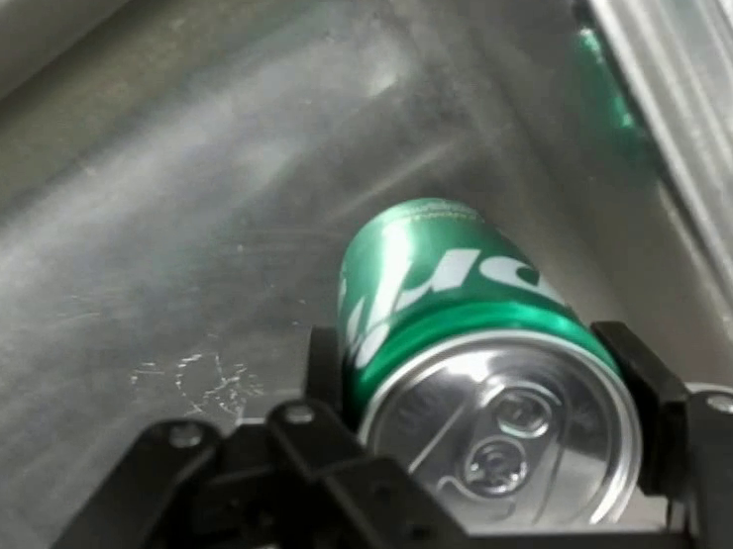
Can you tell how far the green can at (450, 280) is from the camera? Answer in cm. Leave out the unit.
15.2
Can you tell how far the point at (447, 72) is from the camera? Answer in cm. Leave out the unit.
29.0
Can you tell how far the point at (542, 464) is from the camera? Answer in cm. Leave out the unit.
14.3
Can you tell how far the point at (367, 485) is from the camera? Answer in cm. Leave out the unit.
9.4
